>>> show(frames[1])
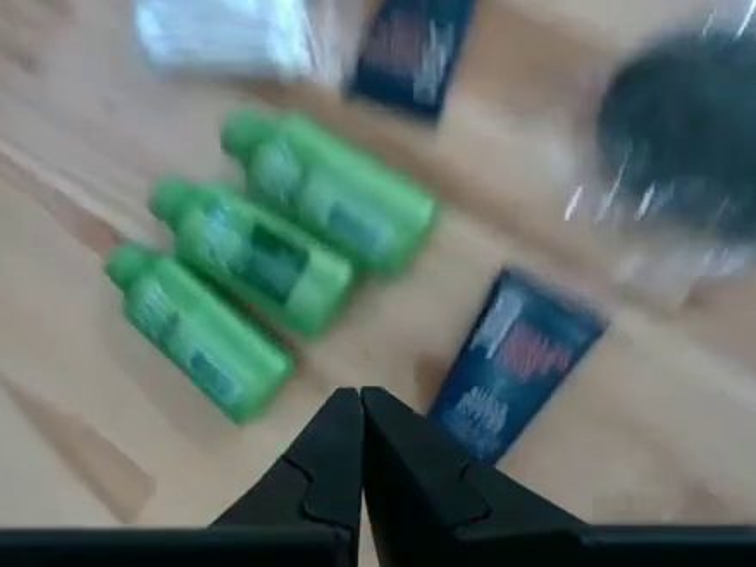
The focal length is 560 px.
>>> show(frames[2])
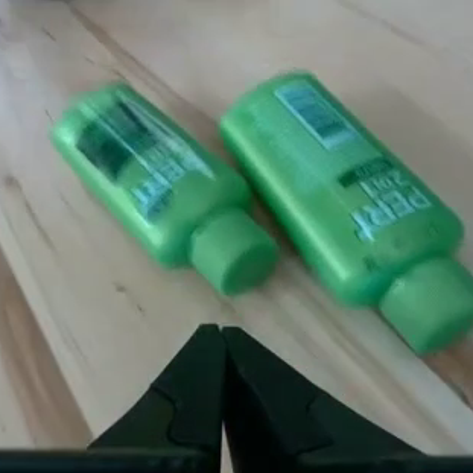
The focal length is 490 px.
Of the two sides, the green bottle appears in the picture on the right.
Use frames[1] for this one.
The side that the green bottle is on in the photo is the left.
